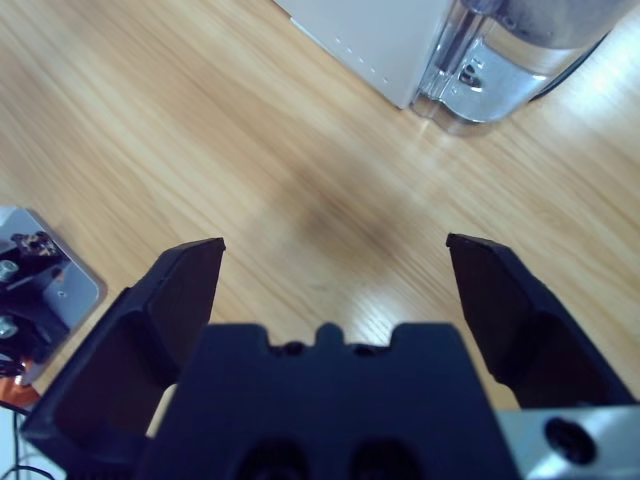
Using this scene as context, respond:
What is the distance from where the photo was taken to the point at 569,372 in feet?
0.217

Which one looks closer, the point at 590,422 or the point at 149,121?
the point at 590,422

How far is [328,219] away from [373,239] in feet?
0.129

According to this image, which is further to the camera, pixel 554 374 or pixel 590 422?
pixel 554 374

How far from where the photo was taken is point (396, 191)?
0.237 meters

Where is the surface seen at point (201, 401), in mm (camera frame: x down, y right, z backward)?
(23, -20, -46)

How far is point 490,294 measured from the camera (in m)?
0.092

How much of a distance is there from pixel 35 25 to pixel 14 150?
12.3 cm

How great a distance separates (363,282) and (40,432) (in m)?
0.202

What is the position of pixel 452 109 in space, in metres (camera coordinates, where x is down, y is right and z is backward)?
(-0.104, 0.089, -0.212)

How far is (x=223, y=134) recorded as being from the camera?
24.5 centimetres

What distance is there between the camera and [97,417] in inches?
2.39

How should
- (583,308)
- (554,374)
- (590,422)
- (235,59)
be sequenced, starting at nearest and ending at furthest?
1. (590,422)
2. (554,374)
3. (583,308)
4. (235,59)

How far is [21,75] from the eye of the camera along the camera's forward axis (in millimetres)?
256

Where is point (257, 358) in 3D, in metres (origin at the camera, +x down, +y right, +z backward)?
(0.019, -0.013, -0.053)

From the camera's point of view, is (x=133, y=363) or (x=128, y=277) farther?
(x=128, y=277)

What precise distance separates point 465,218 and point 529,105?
0.106 meters

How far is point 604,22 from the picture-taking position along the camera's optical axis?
11.8cm

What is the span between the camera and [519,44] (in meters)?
0.144

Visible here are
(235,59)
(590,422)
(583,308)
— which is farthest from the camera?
(235,59)

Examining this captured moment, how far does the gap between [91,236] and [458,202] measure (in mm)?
301

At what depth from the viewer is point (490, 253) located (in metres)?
0.092

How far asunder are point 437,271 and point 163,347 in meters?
0.201
